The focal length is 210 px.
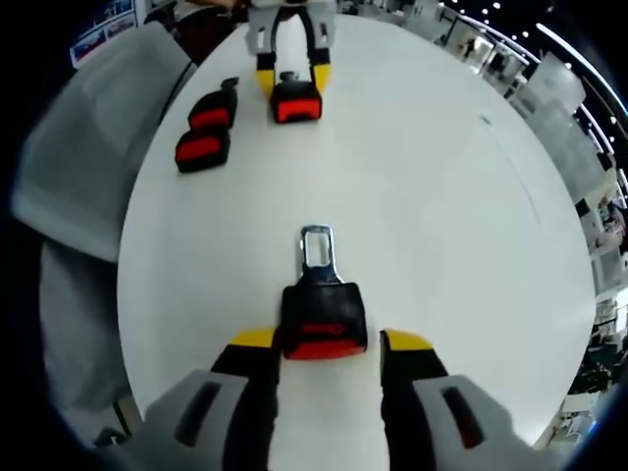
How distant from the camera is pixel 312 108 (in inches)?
7.20

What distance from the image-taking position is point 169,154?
0.567 feet

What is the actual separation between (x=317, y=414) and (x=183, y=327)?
0.12m

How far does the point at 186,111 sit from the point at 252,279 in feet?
0.85

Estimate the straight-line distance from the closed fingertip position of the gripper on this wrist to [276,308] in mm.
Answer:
39

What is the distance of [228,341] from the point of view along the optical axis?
0.12m

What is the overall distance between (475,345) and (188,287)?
0.813 feet

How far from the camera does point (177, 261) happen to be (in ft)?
0.45

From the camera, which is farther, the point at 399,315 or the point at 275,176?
the point at 275,176

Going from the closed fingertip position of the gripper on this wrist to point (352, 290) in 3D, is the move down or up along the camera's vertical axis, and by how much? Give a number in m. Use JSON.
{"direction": "up", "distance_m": 0.032}

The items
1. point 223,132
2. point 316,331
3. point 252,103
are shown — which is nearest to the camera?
point 316,331

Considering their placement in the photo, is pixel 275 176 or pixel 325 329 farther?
pixel 275 176

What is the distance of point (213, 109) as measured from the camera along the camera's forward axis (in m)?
0.16

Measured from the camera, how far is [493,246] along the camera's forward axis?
0.17m

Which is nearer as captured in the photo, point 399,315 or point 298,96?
point 399,315

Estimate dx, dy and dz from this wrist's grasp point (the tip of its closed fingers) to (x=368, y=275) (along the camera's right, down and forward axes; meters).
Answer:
(0.030, -0.037, 0.022)

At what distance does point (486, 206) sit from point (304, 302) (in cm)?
23.5

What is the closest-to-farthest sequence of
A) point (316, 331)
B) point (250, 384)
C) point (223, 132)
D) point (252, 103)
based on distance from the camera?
point (250, 384)
point (316, 331)
point (223, 132)
point (252, 103)

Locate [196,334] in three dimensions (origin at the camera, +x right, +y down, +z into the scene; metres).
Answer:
(-0.090, 0.067, 0.119)

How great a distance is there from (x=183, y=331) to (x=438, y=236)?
224mm

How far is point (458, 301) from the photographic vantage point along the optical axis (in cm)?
14.6

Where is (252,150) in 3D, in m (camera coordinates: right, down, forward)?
(-0.066, -0.087, 0.179)

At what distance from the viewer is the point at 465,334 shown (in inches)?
5.36

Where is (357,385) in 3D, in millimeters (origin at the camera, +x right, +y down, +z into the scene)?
(25, 101, 118)

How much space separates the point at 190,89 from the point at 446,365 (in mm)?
496

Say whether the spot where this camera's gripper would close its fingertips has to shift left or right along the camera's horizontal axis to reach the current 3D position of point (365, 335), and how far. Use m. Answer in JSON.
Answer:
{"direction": "right", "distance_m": 0.021}

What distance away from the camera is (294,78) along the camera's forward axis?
9.25 inches
